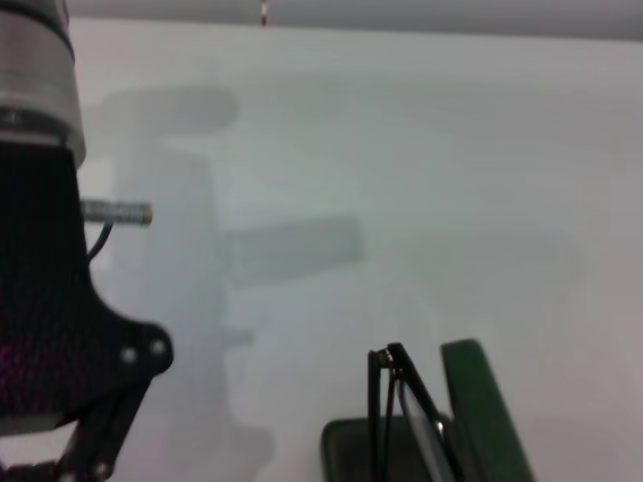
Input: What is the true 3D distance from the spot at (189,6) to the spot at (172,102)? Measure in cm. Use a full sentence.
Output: The estimated distance from the spot at (172,102) to the spot at (189,6) is 13.4 cm.
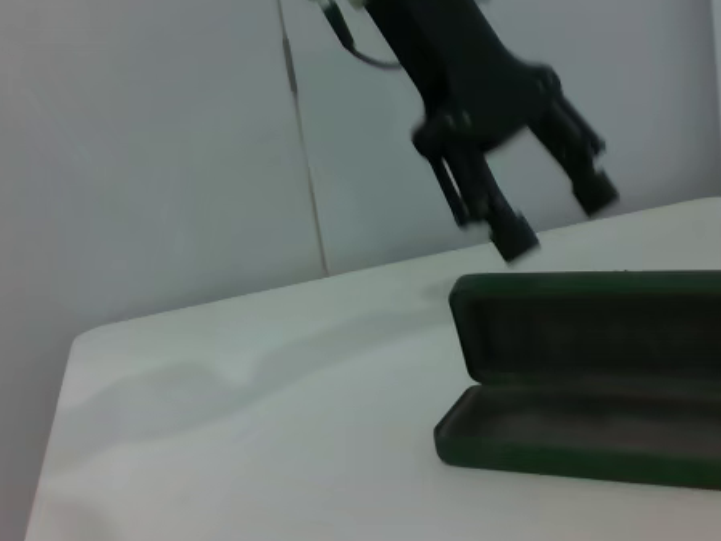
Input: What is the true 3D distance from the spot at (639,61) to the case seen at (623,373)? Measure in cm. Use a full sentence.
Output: The estimated distance from the case seen at (623,373) to the spot at (639,61) is 47.2 cm.
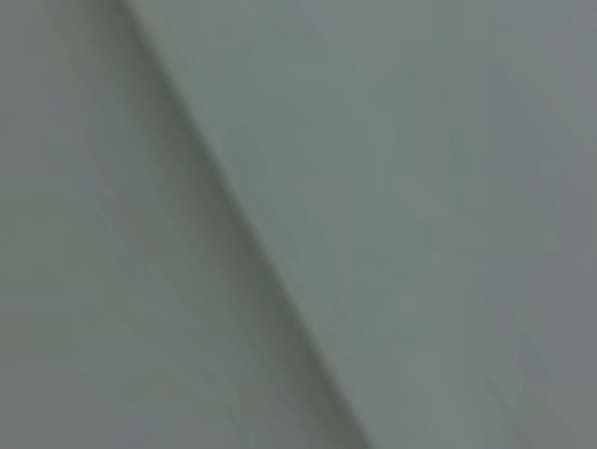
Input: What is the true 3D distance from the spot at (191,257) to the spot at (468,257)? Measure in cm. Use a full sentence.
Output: The estimated distance from the spot at (468,257) to the spot at (191,257) is 21.4 cm.
